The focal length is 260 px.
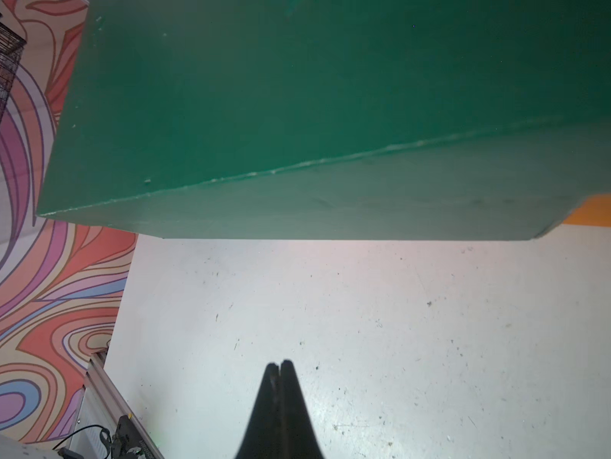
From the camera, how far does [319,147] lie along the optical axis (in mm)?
70

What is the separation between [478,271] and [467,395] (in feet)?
0.33

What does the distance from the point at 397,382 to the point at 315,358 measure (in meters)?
0.09

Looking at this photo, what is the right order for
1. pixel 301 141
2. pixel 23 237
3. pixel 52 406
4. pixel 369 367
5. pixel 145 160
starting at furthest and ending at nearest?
pixel 52 406, pixel 23 237, pixel 369 367, pixel 145 160, pixel 301 141

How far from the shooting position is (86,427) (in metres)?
0.52

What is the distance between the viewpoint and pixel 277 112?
0.08 m

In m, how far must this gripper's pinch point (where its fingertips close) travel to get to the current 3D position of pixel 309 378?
0.23

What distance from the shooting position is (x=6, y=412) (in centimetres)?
48.1

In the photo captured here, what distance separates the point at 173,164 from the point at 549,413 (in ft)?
0.98

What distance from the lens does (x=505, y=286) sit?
0.23 m

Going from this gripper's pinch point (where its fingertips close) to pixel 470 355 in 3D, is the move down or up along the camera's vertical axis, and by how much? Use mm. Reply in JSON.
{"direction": "down", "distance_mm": 51}

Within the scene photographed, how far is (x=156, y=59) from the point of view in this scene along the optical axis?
0.434ft

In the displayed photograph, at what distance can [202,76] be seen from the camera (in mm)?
108

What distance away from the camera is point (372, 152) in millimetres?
62

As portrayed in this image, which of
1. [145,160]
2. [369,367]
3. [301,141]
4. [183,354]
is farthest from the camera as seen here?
[183,354]

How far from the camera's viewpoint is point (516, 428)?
213 millimetres

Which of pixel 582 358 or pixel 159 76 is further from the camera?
pixel 582 358

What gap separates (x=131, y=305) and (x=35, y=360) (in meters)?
0.23

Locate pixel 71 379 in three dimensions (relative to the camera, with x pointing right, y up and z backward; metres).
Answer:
(-0.556, -0.332, -0.564)

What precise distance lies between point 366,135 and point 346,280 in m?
0.25

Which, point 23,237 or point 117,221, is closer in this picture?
point 117,221

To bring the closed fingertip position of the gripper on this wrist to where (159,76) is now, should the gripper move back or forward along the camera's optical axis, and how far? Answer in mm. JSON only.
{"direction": "forward", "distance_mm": 32}

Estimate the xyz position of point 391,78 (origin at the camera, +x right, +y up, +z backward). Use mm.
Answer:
(21, 34, -64)

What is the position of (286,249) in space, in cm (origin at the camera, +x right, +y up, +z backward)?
(-2.8, -2.6, -35.3)

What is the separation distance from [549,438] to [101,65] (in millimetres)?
417

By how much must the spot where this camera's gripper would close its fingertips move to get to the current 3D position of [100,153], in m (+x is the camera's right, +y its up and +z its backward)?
(-0.121, 0.095, -0.055)

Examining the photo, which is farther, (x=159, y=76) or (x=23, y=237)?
(x=23, y=237)
